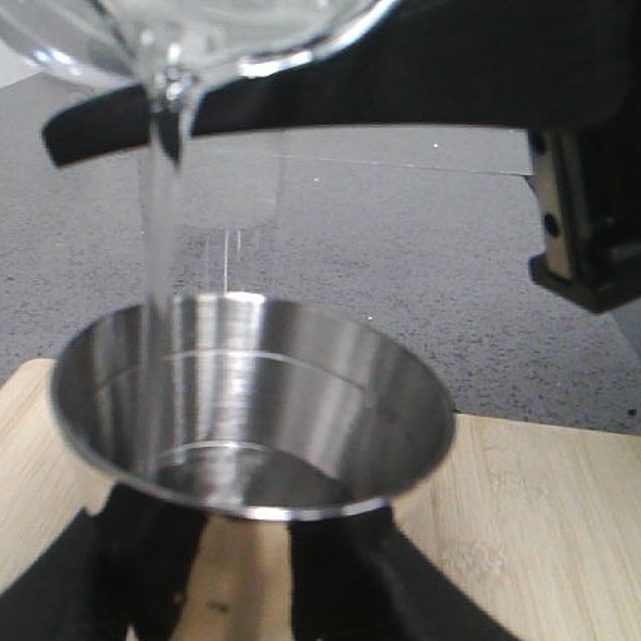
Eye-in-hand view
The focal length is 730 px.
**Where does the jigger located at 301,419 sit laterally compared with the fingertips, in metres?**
right by 0.010 m

